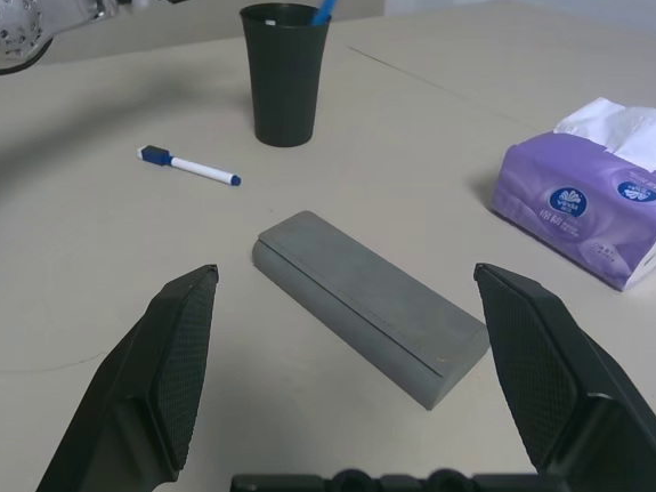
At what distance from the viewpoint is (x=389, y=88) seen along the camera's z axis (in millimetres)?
626

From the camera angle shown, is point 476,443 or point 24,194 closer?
point 476,443

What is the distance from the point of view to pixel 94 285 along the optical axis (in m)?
0.308

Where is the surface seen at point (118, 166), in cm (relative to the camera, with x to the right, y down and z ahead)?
(-20.6, -7.9, 43.2)

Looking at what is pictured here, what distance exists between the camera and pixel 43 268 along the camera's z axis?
1.042 ft

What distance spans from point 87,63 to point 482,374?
0.687 m

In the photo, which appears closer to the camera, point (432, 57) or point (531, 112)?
point (531, 112)

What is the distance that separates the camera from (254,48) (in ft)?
1.345

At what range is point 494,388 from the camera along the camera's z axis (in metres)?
0.265

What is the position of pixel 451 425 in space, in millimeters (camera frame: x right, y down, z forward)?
(67, 98, 246)

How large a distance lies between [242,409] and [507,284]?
0.181 m

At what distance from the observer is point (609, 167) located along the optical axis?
1.091 feet

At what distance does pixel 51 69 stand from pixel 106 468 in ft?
2.365

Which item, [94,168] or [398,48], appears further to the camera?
[398,48]

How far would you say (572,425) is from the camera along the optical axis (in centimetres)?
8.1

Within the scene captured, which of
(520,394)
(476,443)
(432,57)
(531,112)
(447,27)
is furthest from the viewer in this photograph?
(447,27)

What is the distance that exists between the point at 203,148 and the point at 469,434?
1.202 ft

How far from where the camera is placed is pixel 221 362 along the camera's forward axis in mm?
268

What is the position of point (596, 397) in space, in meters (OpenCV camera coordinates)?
(0.045, 0.026, 0.077)

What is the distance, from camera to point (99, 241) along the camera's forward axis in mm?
344

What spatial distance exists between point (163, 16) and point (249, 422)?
1095 mm

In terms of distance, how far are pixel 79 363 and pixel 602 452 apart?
27.0 cm

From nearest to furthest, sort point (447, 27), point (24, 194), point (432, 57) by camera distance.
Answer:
point (24, 194), point (432, 57), point (447, 27)
